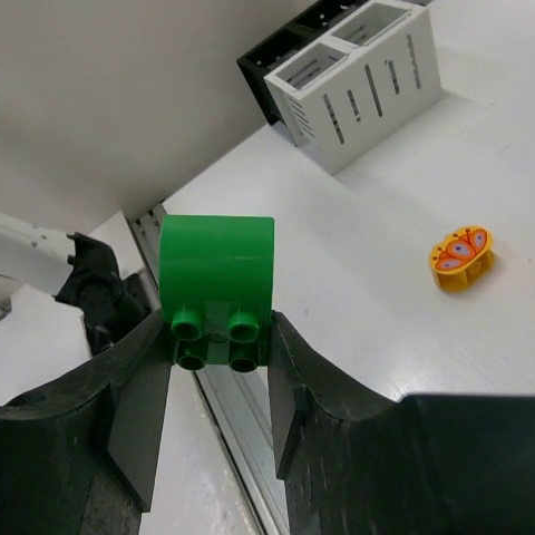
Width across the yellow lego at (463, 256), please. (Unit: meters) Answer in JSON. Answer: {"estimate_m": 0.064}
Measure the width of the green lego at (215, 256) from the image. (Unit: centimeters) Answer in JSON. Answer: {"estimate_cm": 3.1}
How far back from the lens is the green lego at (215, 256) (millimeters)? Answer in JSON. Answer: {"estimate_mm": 119}
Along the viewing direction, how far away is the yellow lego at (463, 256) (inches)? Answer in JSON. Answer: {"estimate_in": 16.0}
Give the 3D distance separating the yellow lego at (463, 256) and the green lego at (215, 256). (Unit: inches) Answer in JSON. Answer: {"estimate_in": 14.2}
